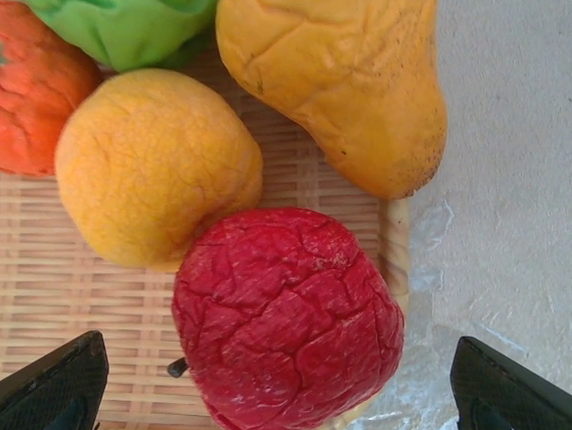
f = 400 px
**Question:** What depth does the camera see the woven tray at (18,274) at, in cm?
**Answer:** Roughly 16.3 cm

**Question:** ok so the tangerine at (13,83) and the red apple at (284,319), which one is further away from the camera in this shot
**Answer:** The tangerine

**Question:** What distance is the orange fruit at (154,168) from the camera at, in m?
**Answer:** Roughly 0.101 m

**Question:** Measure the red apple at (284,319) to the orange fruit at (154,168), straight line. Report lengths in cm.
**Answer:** Roughly 5.0 cm

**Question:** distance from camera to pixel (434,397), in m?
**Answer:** Roughly 0.157 m

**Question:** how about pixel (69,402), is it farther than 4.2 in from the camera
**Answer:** No

